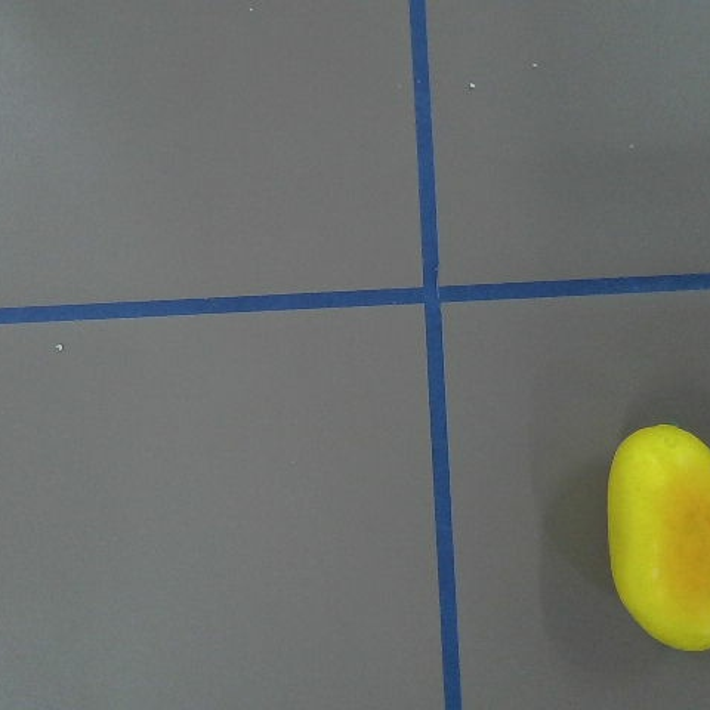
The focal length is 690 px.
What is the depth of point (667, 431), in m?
0.371
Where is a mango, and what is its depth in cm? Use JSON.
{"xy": [673, 536], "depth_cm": 35.5}
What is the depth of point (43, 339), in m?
0.434
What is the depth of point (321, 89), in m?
0.427
